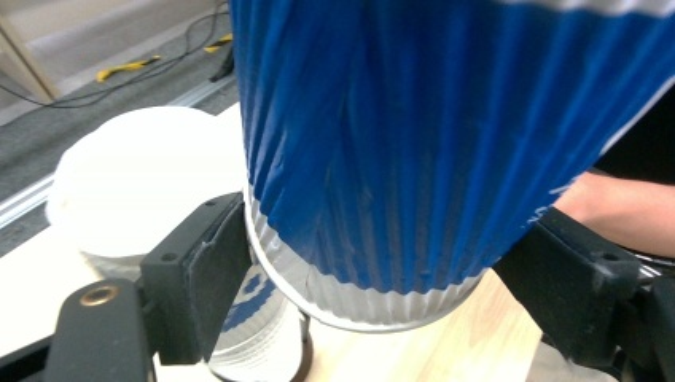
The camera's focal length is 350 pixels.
### Which is the more distant of pixel (53,145) and pixel (88,61)?
pixel (88,61)

### Of pixel (91,72) and pixel (21,54), which sits deeper in the scene?
pixel (91,72)

